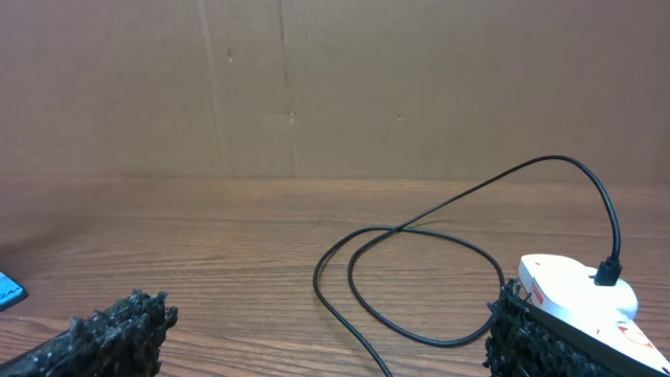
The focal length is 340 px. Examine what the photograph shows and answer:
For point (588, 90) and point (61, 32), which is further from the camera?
point (61, 32)

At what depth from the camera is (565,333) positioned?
69mm

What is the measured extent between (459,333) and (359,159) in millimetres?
376

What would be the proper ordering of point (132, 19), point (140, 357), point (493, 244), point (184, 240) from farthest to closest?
point (132, 19) > point (184, 240) > point (493, 244) > point (140, 357)

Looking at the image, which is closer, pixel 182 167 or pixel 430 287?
pixel 430 287

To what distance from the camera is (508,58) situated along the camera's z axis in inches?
20.69

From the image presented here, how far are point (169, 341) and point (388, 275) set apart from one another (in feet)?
0.770

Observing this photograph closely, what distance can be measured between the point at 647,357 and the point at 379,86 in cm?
47.2

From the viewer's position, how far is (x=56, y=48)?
0.632m

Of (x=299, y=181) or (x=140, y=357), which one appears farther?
(x=299, y=181)

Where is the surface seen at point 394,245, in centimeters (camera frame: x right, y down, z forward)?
(8.1, 7.6, 44.1)

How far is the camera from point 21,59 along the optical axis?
65.1 centimetres

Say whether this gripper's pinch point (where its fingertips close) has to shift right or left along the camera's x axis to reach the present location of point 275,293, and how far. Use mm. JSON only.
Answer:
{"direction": "left", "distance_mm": 62}

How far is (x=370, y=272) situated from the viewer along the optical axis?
1.299 ft

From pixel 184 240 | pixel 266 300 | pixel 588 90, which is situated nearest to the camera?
pixel 266 300

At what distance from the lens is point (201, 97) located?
0.630m

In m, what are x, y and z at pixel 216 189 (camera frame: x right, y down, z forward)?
(-0.217, 0.004, 0.636)

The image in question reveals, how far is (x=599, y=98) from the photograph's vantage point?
0.528 meters

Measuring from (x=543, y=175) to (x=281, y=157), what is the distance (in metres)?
0.474

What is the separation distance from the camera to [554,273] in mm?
299

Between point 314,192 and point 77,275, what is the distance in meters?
0.353

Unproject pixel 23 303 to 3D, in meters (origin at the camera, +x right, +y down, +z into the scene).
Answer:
(-0.347, 0.130, 0.378)

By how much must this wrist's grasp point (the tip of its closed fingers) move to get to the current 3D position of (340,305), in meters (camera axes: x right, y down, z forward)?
(0.009, 0.088, 0.257)

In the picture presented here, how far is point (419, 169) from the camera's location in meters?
0.621

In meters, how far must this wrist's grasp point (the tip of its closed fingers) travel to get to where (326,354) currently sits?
0.233

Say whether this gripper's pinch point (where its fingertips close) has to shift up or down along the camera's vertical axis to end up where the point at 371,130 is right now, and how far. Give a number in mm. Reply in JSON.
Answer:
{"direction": "up", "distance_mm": 136}

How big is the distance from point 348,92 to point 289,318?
1.282ft
